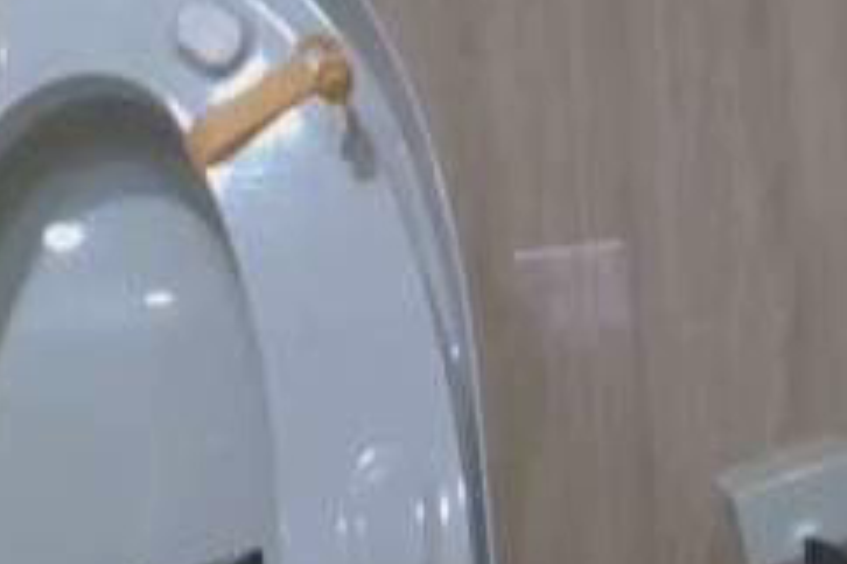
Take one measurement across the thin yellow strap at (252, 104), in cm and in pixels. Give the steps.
Actual span ≈ 8.0 cm
Endpoints: (185, 137), (346, 60)
Span in the image = √((346 - 185)² + (137 - 60)²) = 178 px
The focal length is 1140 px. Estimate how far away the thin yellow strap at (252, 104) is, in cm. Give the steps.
Distance from the camera = focal length × actual span / span in the image = 1140 × 8.0 / 178 = 51.2 cm
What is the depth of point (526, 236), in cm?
82.1
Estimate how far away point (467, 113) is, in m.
0.831
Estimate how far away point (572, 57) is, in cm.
83.6
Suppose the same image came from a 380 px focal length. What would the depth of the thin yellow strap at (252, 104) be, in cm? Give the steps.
Distance from the camera = focal length × actual span / span in the image = 380 × 8.0 / 178 = 17.1 cm
